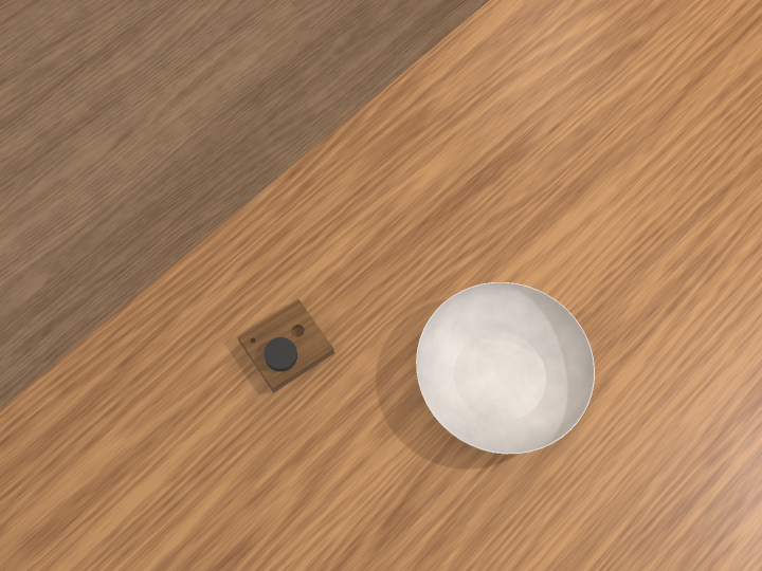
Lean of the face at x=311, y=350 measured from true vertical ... 90 deg
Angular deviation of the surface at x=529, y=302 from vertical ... 43 deg
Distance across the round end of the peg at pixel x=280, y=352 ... 39 millimetres
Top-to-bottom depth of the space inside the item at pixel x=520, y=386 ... 45 millimetres
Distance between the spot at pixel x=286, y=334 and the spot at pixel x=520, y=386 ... 286 millimetres
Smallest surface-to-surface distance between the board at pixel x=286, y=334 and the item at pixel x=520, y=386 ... 102 millimetres
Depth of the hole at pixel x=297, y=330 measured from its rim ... 11 millimetres
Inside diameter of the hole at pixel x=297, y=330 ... 16 millimetres
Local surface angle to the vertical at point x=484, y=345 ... 90 deg
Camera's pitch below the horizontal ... 68 deg
